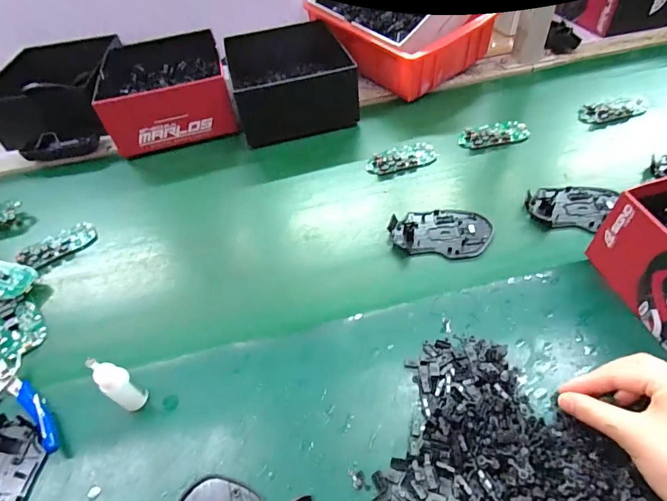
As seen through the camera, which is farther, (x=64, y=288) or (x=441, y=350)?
(x=64, y=288)

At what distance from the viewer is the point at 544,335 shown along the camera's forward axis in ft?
1.20

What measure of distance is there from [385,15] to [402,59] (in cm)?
10.5

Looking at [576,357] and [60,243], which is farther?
[60,243]

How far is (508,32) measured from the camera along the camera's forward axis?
768 millimetres

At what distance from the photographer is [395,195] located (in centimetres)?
51.9

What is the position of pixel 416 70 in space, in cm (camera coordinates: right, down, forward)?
(12.9, -27.8, 61.5)

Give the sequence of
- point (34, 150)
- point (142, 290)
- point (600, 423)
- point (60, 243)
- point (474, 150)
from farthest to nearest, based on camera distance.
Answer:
1. point (34, 150)
2. point (474, 150)
3. point (60, 243)
4. point (142, 290)
5. point (600, 423)

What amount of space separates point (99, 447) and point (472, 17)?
2.416ft

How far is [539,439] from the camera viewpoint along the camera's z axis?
29.9cm

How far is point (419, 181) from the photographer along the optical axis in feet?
1.76

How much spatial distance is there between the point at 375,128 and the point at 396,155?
0.10m

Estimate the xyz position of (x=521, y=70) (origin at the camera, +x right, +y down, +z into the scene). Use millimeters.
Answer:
(330, -317, 698)

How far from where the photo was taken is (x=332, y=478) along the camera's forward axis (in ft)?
1.01

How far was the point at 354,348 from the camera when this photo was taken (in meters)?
0.38

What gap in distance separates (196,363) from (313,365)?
110 millimetres

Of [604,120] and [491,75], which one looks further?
[491,75]

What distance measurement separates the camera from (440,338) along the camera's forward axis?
1.207ft

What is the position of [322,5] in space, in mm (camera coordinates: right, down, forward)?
(-19, -441, 714)

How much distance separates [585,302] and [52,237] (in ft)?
2.07

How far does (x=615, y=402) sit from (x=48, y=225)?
667mm

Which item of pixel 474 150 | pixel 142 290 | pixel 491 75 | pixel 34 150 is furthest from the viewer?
pixel 491 75

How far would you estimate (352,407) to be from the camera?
1.131 feet
